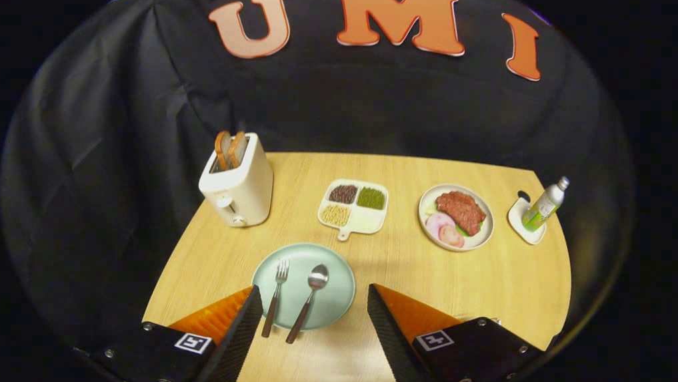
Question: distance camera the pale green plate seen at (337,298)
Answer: 357 millimeters

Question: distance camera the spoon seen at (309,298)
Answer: 355 millimeters

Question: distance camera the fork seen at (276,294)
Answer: 353 millimeters

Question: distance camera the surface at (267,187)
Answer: 531 millimeters

